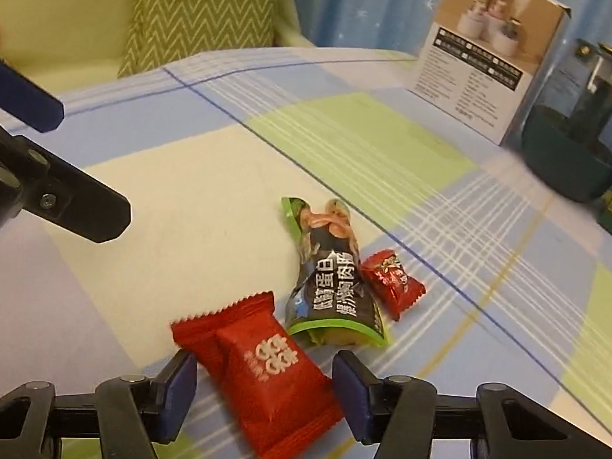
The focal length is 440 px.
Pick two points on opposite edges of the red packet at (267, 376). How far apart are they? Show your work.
True size ~ 5.4 cm
Edge pixels: (219, 311), (313, 440)
Size in pixels = sqrt((313 - 219)**2 + (440 - 311)**2) = 160 px
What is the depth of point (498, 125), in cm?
41.8
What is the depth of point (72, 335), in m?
0.173
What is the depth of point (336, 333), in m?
0.188
